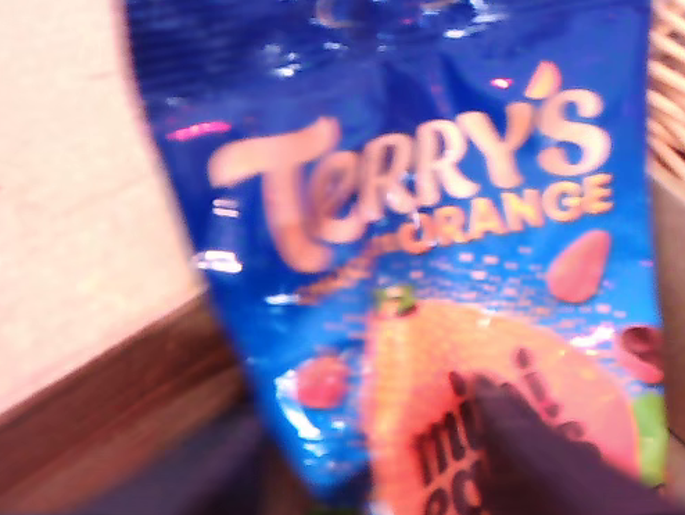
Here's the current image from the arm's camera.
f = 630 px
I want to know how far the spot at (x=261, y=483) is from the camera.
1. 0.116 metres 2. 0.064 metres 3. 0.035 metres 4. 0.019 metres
1. 0.116 metres
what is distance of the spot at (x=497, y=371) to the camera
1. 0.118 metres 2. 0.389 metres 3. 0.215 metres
1. 0.118 metres
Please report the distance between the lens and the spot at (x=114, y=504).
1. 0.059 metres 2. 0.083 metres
2. 0.083 metres
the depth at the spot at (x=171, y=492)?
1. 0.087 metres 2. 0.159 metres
1. 0.087 metres
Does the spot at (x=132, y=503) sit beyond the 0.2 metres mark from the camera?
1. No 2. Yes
1. No
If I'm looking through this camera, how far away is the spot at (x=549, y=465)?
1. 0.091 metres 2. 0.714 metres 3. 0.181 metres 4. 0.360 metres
1. 0.091 metres
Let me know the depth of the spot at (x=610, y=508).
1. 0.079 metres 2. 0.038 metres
1. 0.079 metres
